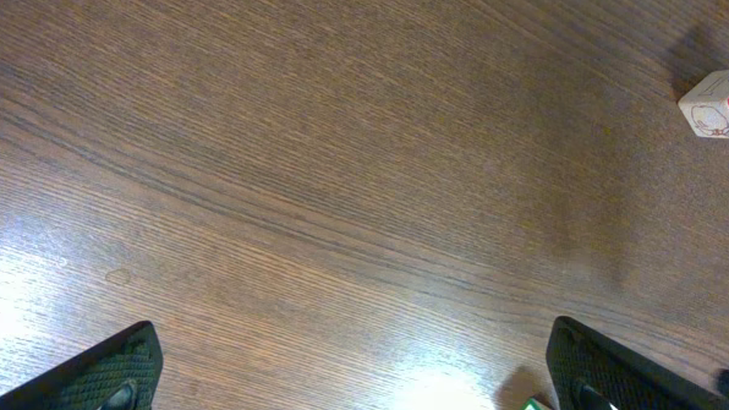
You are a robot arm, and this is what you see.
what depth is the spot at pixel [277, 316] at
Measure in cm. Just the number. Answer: 24.8
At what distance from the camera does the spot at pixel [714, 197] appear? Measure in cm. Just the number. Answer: 27.5
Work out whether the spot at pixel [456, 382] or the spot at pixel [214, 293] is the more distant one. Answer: spot at pixel [456, 382]
